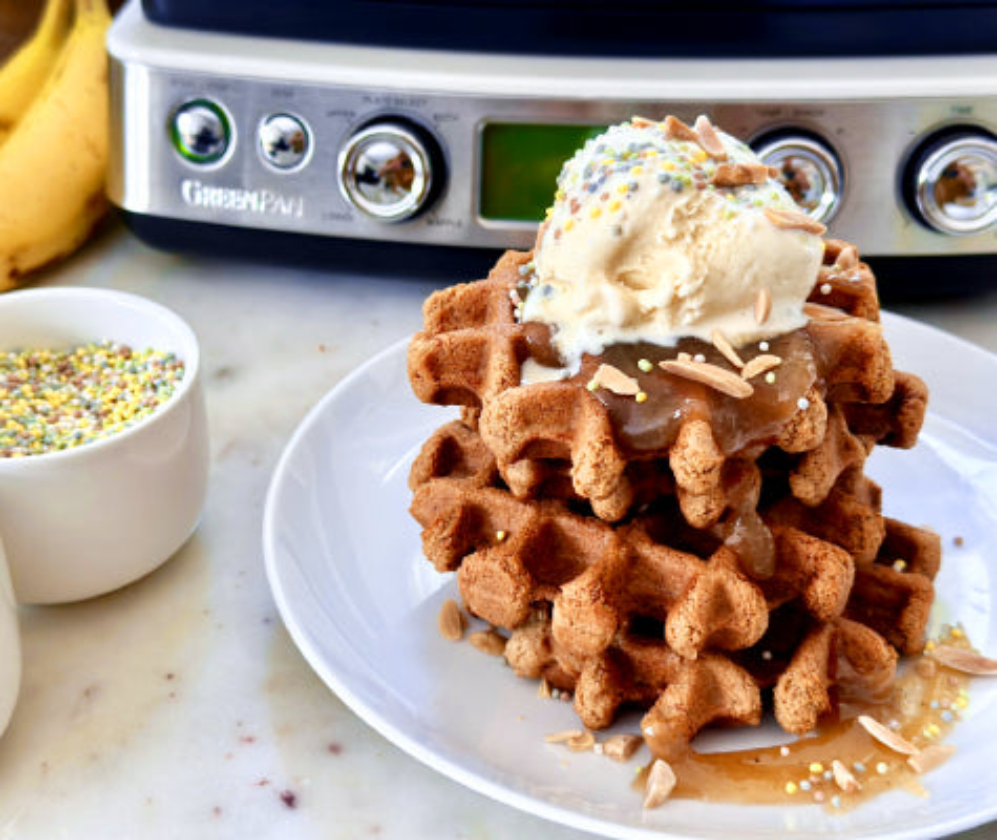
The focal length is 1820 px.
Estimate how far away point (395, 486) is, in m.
0.448
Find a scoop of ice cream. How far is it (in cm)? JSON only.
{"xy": [668, 242], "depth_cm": 36.9}
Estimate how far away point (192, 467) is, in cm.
42.9
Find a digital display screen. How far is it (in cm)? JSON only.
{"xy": [525, 166], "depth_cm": 50.7}
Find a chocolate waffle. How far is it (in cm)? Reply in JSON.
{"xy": [674, 597], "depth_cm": 37.4}
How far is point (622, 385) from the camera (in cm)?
36.1
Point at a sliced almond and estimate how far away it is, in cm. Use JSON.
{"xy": [710, 376], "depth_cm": 35.6}
